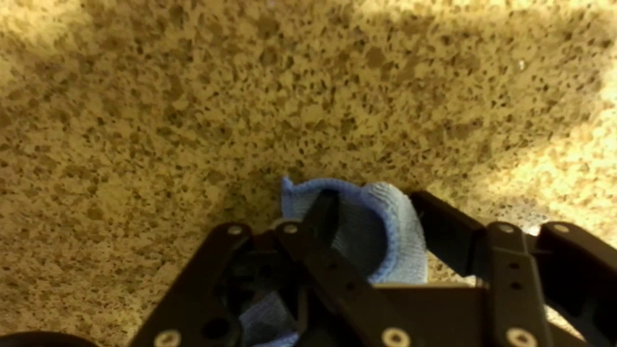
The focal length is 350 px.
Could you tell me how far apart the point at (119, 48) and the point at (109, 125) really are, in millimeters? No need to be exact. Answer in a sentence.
That's roughly 33 millimeters.
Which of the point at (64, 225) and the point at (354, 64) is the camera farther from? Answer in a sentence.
My answer is the point at (64, 225).
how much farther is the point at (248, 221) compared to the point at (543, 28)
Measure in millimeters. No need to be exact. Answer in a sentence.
My estimate is 39 millimeters.
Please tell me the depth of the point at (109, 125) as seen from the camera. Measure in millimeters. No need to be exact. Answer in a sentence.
I'd estimate 152 millimeters.
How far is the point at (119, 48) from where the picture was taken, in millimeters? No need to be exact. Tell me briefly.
Estimated at 138 millimeters.
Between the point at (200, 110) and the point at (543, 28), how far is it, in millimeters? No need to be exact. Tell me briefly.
Straight line: 136 millimeters.
